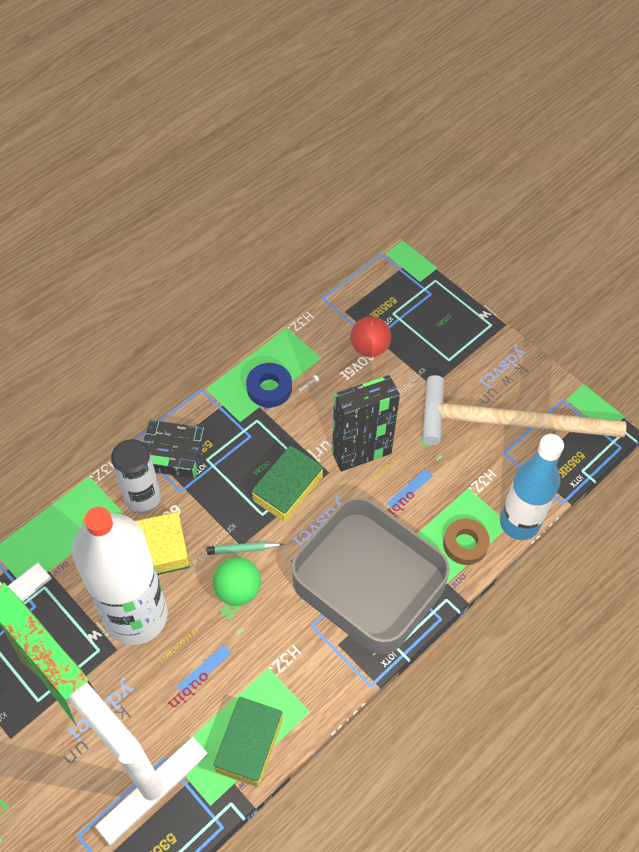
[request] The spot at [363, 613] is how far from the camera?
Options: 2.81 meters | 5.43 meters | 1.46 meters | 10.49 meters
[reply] 1.46 meters
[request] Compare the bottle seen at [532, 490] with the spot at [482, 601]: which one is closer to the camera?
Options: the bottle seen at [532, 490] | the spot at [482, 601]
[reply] the bottle seen at [532, 490]
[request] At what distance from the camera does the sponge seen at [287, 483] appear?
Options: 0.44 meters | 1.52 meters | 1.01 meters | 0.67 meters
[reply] 1.52 meters
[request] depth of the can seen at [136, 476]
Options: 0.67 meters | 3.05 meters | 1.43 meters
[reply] 1.43 meters
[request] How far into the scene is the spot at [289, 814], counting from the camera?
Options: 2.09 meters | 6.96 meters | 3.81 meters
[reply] 2.09 meters
